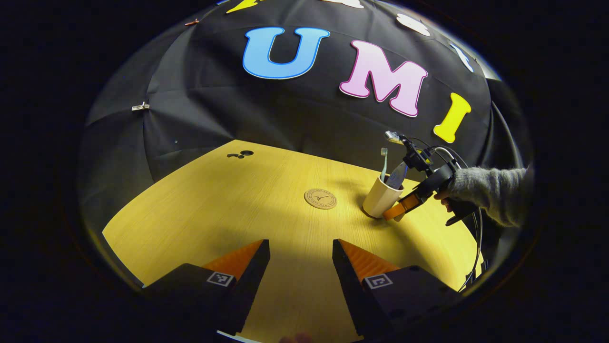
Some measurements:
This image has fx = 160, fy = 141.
(1) The coaster at 320,198 is how far from the camera? A rough figure will do.
Solution: approximately 0.41 m
(2) Tell me how far into the scene the cup at 380,197 sits, measured from the camera. A rough figure will do.
Solution: approximately 0.34 m
(3) What is the distance between the camera and pixel 289,225? A rough figure will do.
Solution: approximately 0.30 m
(4) Checking: how far is pixel 399,85 from my camera right now? A rough figure will do.
Solution: approximately 0.42 m
(5) The cup at 380,197 and the coaster at 320,198: distance? A rough figure will do.
Solution: approximately 0.16 m
(6) Is the camera more than 0.82 m away from pixel 344,113? (Y/N)
Solution: N
(7) Say the depth of pixel 187,118. A rough figure will do.
Solution: approximately 0.50 m
(8) how far away is pixel 315,237 from the camera in this shot
A rough figure will do.
Solution: approximately 0.28 m
